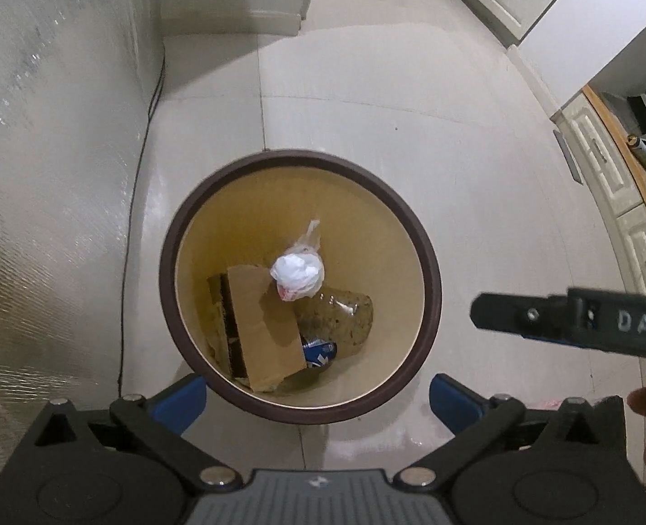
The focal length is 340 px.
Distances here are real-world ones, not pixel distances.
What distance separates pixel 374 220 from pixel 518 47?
155.8cm

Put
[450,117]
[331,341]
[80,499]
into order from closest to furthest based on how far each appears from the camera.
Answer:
[80,499] < [331,341] < [450,117]

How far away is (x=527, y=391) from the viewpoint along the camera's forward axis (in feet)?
1.93

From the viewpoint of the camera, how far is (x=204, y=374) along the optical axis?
0.23 metres

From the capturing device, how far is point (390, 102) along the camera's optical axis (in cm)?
79.1

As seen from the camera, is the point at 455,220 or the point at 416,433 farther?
the point at 455,220

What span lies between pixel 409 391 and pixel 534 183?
0.75 metres

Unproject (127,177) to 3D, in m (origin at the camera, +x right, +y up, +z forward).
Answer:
(-0.307, 0.143, 0.464)

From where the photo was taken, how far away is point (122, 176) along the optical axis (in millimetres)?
442

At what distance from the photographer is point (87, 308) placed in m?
0.32

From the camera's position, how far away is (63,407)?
0.230 feet

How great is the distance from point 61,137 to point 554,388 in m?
0.96

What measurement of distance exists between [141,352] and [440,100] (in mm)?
958

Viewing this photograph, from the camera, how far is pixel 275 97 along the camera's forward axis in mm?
696

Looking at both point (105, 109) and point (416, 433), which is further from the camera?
point (416, 433)

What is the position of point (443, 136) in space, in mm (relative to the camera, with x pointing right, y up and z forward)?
(309, 333, 798)

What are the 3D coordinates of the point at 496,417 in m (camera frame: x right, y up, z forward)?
(0.047, -0.040, 0.076)

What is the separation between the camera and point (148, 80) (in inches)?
20.98

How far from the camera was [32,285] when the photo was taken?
202mm

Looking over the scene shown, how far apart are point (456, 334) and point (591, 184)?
975mm

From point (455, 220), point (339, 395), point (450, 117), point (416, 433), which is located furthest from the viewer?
point (450, 117)

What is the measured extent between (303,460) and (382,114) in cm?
75.0

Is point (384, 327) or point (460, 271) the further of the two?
point (460, 271)
